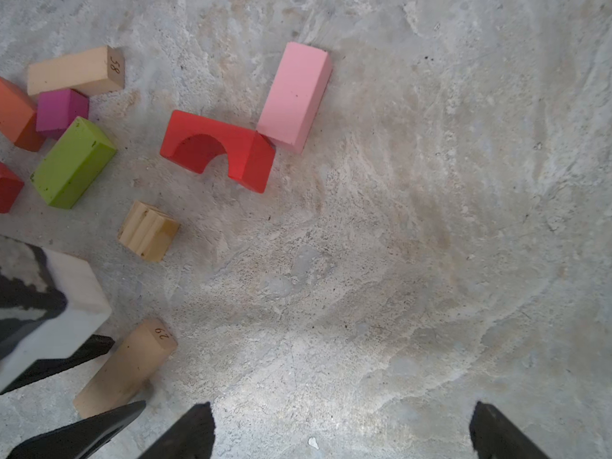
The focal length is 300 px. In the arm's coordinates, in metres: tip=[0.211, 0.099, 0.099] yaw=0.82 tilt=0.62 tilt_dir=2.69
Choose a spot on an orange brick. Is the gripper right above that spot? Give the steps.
Orange brick: at (2, 100)
Spot straight below the gripper: (368, 357)
Error right in the picture ≈ -0.287 m
Error up in the picture ≈ 0.183 m
Picture right, in the arm's axes = (cos(yaw), sin(yaw)) = (cos(0.82), sin(0.82)) = (0.682, 0.731)
Picture up, in the arm's axes = (-sin(yaw), cos(yaw)) = (-0.731, 0.682)
Move = error right × picture right + error up × picture up = -0.287 × (0.682, 0.731) + 0.183 × (-0.731, 0.682) = (-0.330, -0.085) m
Target = tip + move = (0.211, 0.099) + (-0.330, -0.085) = (-0.119, 0.014) m
Length of the move = √((-0.330)² + (-0.085)²) = 0.341 m
Lined up (within 0.02 m)? 0.341 ≥ 0.02, so no
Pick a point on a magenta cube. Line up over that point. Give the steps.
Magenta cube: at (64, 104)
Spot straight below the gripper: (368, 357)
Error right in the picture ≈ -0.226 m
Error up in the picture ≈ 0.172 m
Picture right, in the arm's axes = (cos(yaw), sin(yaw)) = (cos(0.82), sin(0.82)) = (0.682, 0.731)
Picture up, in the arm's axes = (-sin(yaw), cos(yaw)) = (-0.731, 0.682)
Move = error right × picture right + error up × picture up = -0.226 × (0.682, 0.731) + 0.172 × (-0.731, 0.682) = (-0.280, -0.048) m
Target = tip + move = (0.211, 0.099) + (-0.280, -0.048) = (-0.069, 0.051) m
Length of the move = √((-0.280)² + (-0.048)²) = 0.284 m
Lined up to begin with (within 0.02 m)? 0.284 ≥ 0.02, so no
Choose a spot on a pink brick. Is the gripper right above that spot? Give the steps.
Pink brick: at (301, 78)
Spot straight below the gripper: (368, 357)
Error right in the picture ≈ -0.038 m
Error up in the picture ≈ 0.164 m
Picture right, in the arm's axes = (cos(yaw), sin(yaw)) = (cos(0.82), sin(0.82)) = (0.682, 0.731)
Picture up, in the arm's axes = (-sin(yaw), cos(yaw)) = (-0.731, 0.682)
Move = error right × picture right + error up × picture up = -0.038 × (0.682, 0.731) + 0.164 × (-0.731, 0.682) = (-0.146, 0.084) m
Target = tip + move = (0.211, 0.099) + (-0.146, 0.084) = (0.065, 0.183) m
Length of the move = √((-0.146)² + 0.084²) = 0.168 m
Lined up (within 0.02 m)? 0.168 ≥ 0.02, so no
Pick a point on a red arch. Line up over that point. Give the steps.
Red arch: at (199, 139)
Spot straight below the gripper: (368, 357)
Error right in the picture ≈ -0.102 m
Error up in the picture ≈ 0.129 m
Picture right, in the arm's axes = (cos(yaw), sin(yaw)) = (cos(0.82), sin(0.82)) = (0.682, 0.731)
Picture up, in the arm's axes = (-sin(yaw), cos(yaw)) = (-0.731, 0.682)
Move = error right × picture right + error up × picture up = -0.102 × (0.682, 0.731) + 0.129 × (-0.731, 0.682) = (-0.164, 0.013) m
Target = tip + move = (0.211, 0.099) + (-0.164, 0.013) = (0.047, 0.112) m
Length of the move = √((-0.164)² + 0.013²) = 0.165 m
Lined up to begin with (within 0.02 m)? 0.165 ≥ 0.02, so no
